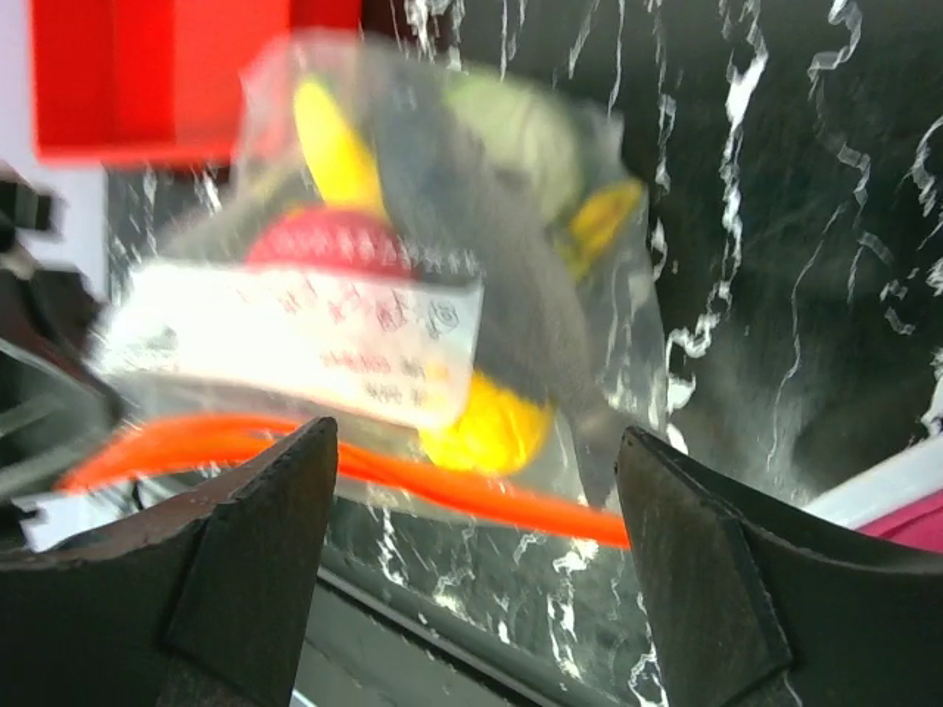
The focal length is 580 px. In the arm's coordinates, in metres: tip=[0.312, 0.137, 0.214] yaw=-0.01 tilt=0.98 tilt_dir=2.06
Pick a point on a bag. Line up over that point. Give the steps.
Bag: pixel (420, 265)
Going straight down, the gripper lands at: (692, 377)
Offset right in the image ≈ -0.057 m
Offset up in the image ≈ 0.050 m
Image right, in the arm's axes = (cos(yaw), sin(yaw)) = (cos(-0.01), sin(-0.01)) = (1.000, -0.010)
Image up, in the arm's axes = (-sin(yaw), cos(yaw)) = (0.010, 1.000)
Move = offset right * image right + offset up * image up = -0.057 * (1.000, -0.010) + 0.050 * (0.010, 1.000) = (-0.057, 0.051) m
Goal = tip + move = (0.312, 0.137) + (-0.057, 0.051) = (0.255, 0.188) m
Distance to move = sqrt((-0.057)^2 + 0.051^2) = 0.076 m
Lined up to begin with (within 0.02 m)? 0.076 >= 0.02, so no
